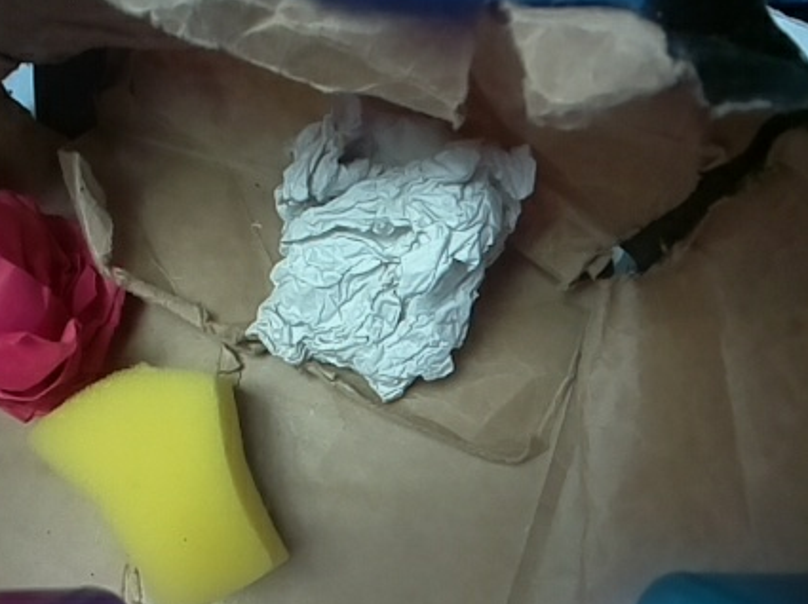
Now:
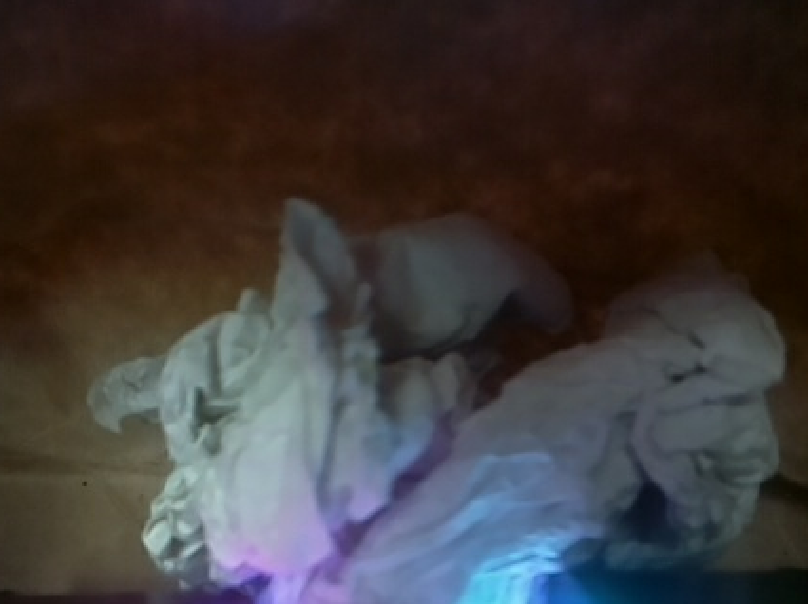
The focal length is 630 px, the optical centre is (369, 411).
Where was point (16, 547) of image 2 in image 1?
[178, 182]
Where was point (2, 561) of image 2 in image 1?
[172, 186]
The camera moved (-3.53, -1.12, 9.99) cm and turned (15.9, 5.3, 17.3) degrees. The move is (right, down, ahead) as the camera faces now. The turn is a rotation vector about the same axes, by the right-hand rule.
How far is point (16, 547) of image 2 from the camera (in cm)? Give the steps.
Same point in image 1: (178, 182)
Lens distortion: too large to triangulate
Estimated depth ≈ 7.3 cm
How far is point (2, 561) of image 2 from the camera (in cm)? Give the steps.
Same point in image 1: (172, 186)
Lens distortion: too large to triangulate
Estimated depth ≈ 7.2 cm
